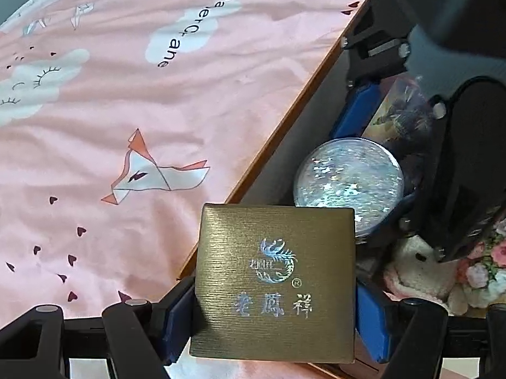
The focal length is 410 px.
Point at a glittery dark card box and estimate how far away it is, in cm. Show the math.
Pixel: (273, 270)
Opposite edges: (196, 280), (354, 286)
Size in pixels = √((354 - 196)² + (286 - 280)²) = 158 px
Actual size ≈ 5.6 cm
Depth = focal length · actual size / size in pixels = 410 · 5.6 / 158 = 14.5 cm
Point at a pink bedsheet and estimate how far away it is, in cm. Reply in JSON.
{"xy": [60, 171], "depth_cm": 43.7}
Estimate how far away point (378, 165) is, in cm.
24.9
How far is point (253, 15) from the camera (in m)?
0.500
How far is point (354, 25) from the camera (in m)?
0.232
